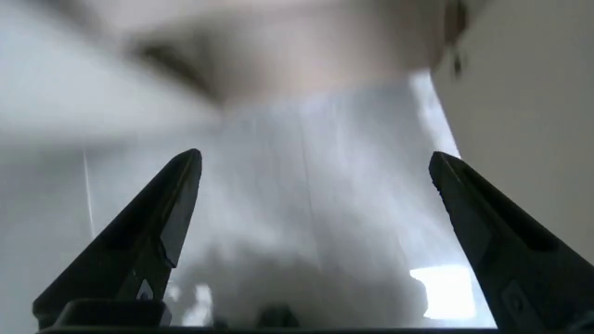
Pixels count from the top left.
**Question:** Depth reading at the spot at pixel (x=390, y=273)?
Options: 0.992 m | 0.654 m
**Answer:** 0.654 m

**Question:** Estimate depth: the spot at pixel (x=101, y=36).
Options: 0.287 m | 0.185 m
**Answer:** 0.287 m

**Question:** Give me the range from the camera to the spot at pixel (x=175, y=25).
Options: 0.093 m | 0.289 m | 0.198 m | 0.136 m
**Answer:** 0.289 m

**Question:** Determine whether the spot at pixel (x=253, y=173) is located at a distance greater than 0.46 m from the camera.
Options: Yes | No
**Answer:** Yes

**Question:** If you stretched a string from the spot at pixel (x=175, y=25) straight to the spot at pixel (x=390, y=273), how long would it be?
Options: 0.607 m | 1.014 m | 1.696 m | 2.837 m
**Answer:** 0.607 m

